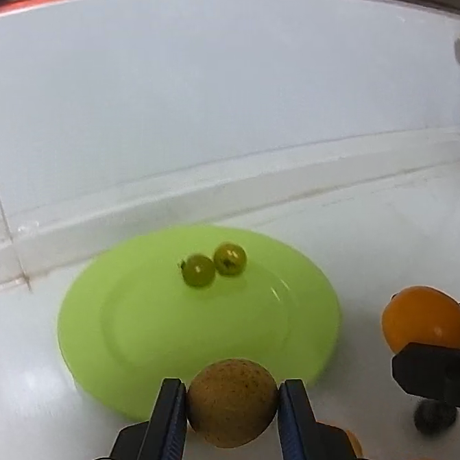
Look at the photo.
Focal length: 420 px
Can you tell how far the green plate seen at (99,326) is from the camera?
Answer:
311 mm
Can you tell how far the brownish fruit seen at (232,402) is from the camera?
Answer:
104 mm
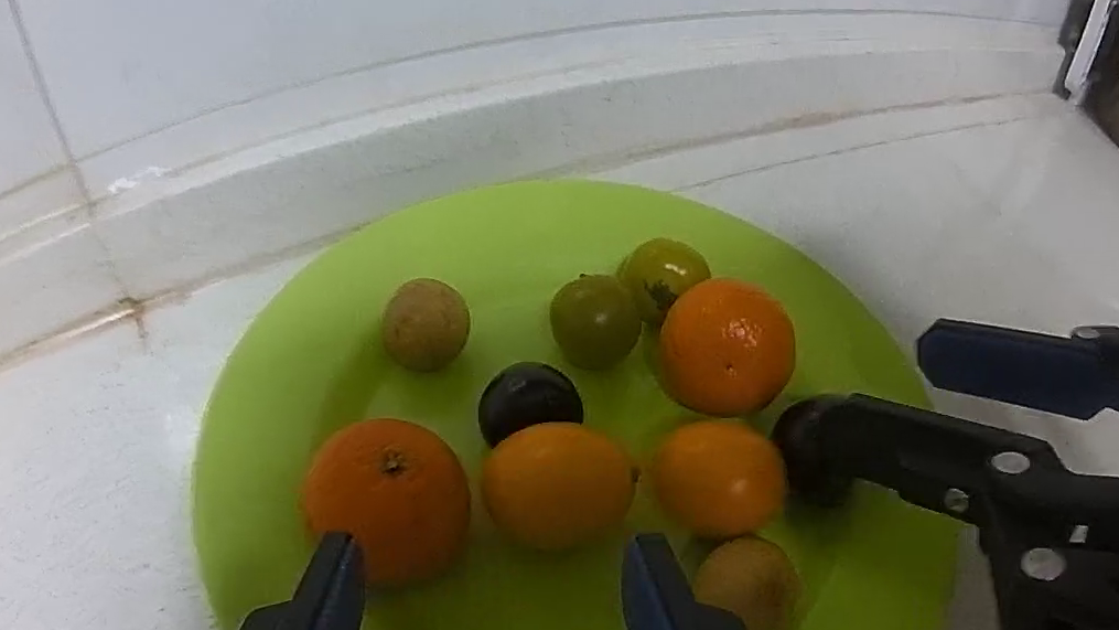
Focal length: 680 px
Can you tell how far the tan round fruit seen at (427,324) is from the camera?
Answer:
196 mm
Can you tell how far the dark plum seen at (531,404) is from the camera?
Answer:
176 mm
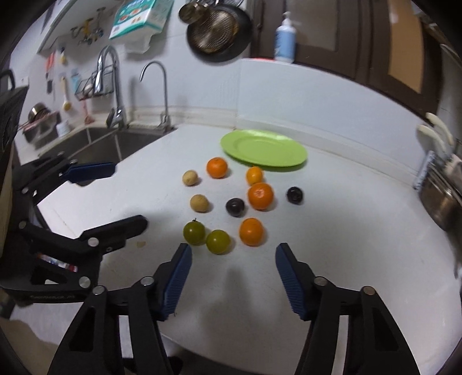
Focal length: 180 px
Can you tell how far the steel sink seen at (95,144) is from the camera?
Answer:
530 mm
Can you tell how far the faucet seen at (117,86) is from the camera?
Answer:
488 mm
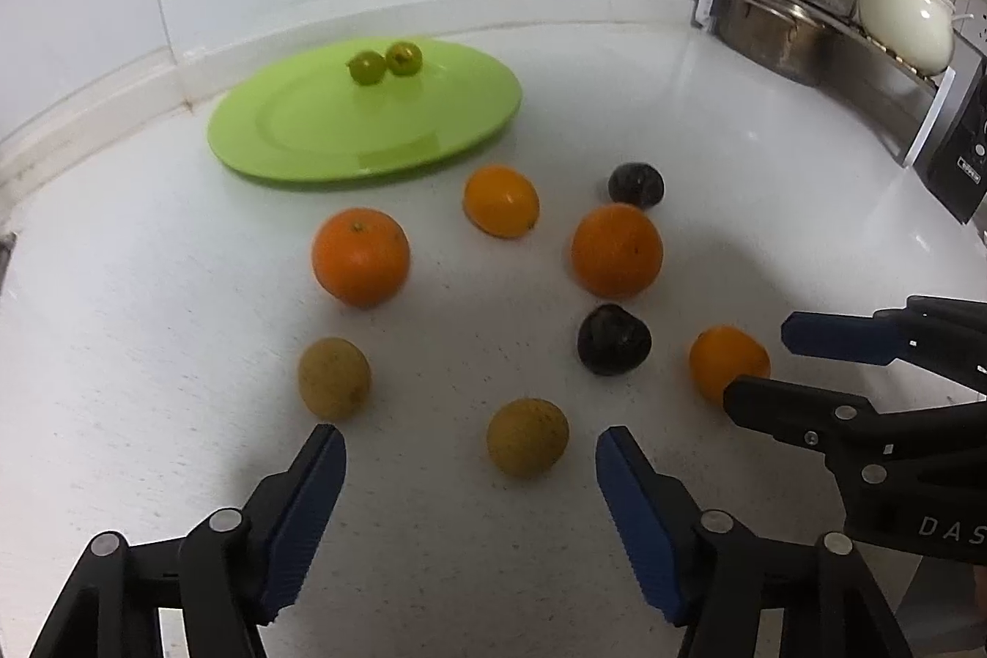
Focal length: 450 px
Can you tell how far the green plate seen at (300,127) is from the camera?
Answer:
267 mm
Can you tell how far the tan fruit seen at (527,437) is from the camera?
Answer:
132 mm
